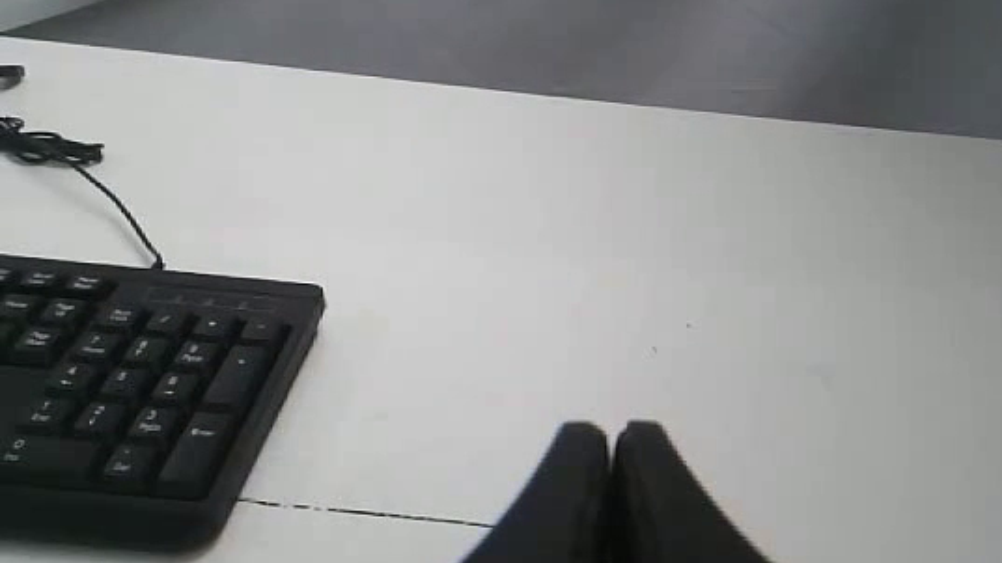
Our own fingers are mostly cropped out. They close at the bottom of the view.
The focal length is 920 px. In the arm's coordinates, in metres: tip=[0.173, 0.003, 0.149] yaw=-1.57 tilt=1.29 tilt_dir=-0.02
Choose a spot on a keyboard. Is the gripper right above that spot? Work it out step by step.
Keyboard: at (146, 381)
Going straight down, the gripper lands: below the picture
Offset right in the picture ≈ -0.159 m
Offset up in the picture ≈ 0.187 m
Picture right, in the arm's axes = (cos(yaw), sin(yaw)) = (cos(-1.57), sin(-1.57)) = (0.001, -1.000)
Picture up, in the arm's axes = (-sin(yaw), cos(yaw)) = (1.000, 0.001)
Move = offset right · picture right + offset up · picture up = -0.159 · (0.001, -1.000) + 0.187 · (1.000, 0.001) = (0.187, 0.159) m
Target = tip + move = (0.173, 0.003) + (0.187, 0.159) = (0.360, 0.162) m
Distance to move = √(0.187² + 0.159²) = 0.245 m
Lined up (within 0.02 m)? 0.245 ≥ 0.02, so no
